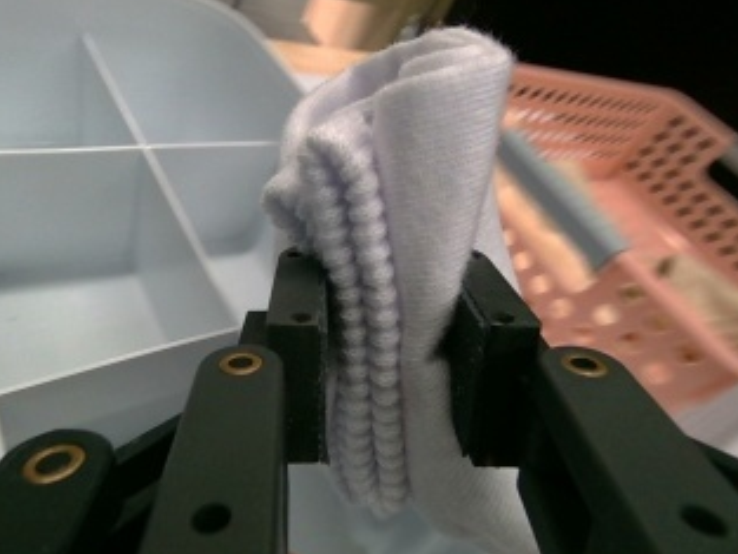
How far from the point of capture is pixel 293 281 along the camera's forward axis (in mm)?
90

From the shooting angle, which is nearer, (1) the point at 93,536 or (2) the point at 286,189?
(1) the point at 93,536

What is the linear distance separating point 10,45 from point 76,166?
0.075 m

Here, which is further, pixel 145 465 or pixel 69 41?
pixel 69 41

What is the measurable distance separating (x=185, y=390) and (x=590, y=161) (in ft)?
1.355

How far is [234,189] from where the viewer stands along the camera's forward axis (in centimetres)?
21.5

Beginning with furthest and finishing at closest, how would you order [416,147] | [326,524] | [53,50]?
[53,50], [326,524], [416,147]

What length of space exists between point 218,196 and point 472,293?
152 millimetres

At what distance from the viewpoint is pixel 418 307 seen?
0.091 m

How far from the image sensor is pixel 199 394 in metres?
0.063

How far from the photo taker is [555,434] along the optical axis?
6.7cm

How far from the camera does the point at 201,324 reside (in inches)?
6.38

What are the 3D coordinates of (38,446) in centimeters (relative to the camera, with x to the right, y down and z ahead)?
(-3.9, 2.0, 5.7)

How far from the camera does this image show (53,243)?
0.179 metres

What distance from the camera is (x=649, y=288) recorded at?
210mm

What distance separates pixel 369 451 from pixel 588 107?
0.369m

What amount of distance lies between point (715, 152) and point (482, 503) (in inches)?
17.65

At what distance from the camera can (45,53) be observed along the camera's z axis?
199mm

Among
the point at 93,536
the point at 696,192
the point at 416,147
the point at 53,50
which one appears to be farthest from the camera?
the point at 696,192

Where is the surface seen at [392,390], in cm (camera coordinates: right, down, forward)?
(0.4, 2.1, 9.4)

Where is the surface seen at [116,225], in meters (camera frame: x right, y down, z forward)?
(-0.098, -0.020, 0.191)
